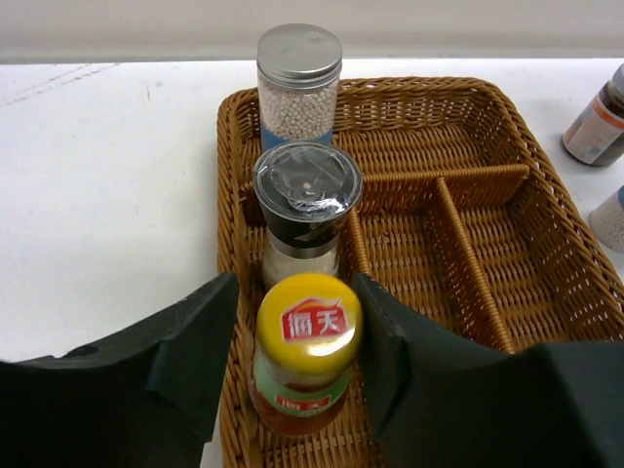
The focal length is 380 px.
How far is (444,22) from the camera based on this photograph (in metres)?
0.509

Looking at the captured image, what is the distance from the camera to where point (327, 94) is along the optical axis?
26.2 cm

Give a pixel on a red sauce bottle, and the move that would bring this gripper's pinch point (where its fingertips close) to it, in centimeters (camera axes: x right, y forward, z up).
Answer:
(307,362), offset (0.6, -4.0, -1.9)

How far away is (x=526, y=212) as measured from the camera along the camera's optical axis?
13.90 inches

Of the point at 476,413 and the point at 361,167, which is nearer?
the point at 476,413

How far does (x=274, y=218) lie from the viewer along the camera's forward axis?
215 mm

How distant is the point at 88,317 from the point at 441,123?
40.4 cm

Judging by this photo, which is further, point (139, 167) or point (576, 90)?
point (576, 90)

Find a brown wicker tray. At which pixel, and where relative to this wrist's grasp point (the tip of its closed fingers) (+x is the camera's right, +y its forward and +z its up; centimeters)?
[429,87], offset (13.5, 24.5, 17.5)

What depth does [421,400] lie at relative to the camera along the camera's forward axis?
0.064 meters

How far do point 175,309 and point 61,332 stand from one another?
0.265 m

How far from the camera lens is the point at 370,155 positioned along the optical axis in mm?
407

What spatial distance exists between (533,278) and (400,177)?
5.98 inches

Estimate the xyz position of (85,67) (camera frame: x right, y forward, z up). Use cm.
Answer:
(-27.8, 47.7, 21.8)

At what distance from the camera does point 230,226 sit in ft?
0.966

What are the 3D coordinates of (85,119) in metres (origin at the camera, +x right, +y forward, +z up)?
(-0.251, 0.430, 0.137)

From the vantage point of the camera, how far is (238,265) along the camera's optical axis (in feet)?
0.911

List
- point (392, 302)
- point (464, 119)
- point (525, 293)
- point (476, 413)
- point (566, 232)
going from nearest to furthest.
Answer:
point (476, 413)
point (392, 302)
point (566, 232)
point (525, 293)
point (464, 119)

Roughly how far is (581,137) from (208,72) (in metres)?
0.444

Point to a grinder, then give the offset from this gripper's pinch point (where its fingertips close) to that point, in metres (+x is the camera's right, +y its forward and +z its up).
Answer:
(307, 209), offset (0.006, 0.059, 0.033)
